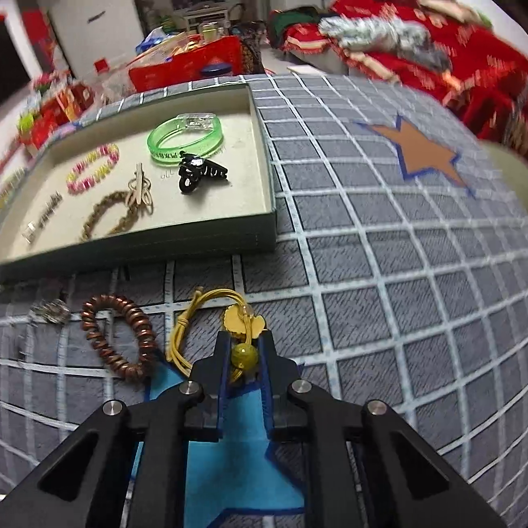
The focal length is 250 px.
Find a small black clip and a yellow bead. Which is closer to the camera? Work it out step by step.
Small black clip: pixel (193, 167), depth ≈ 17.2 cm
Yellow bead: pixel (243, 354), depth ≈ 11.6 cm
Depths: 11.6 < 17.2
Closer to the camera: yellow bead
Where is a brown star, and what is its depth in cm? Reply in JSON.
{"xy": [421, 156], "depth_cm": 19.2}
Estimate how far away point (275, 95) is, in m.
0.266
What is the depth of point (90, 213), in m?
0.189
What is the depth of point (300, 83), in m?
0.284
